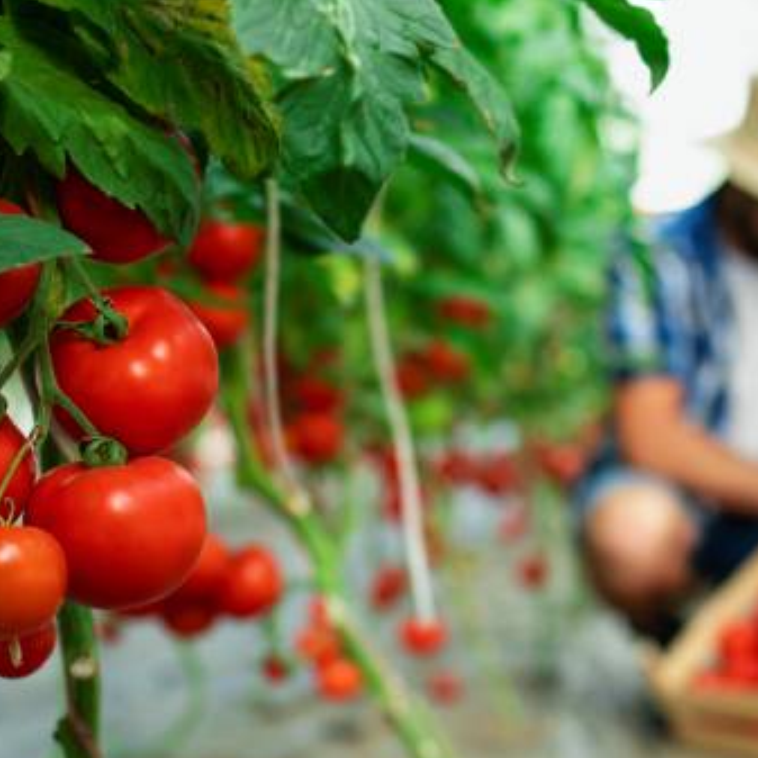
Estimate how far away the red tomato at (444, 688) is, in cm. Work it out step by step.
Edge pixels: (426, 687), (463, 687)
Physical size ≈ 7.7 cm
Apparent size = 463 - 426 = 37 px
Focal length ≈ 1160 px
Depth = focal length × physical size / apparent size = 1160 × 7.7 / 37 = 241.4 cm
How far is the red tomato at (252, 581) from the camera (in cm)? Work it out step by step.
Edge pixels: (252, 544), (252, 618)
Physical size ≈ 7.1 cm
Apparent size = 618 - 544 = 74 px
Depth = focal length × physical size / apparent size = 1160 × 7.1 / 74 = 111.3 cm
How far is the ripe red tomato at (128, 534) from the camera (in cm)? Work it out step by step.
Edge pixels: (27, 522), (207, 522)
Physical size ≈ 7.7 cm
Apparent size = 207 - 27 = 180 px
Depth = focal length × physical size / apparent size = 1160 × 7.7 / 180 = 49.6 cm
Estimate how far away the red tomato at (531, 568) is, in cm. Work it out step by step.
Edge pixels: (533, 553), (533, 589)
Physical size ≈ 9.2 cm
Apparent size = 589 - 553 = 36 px
Depth = focal length × physical size / apparent size = 1160 × 9.2 / 36 = 296.4 cm
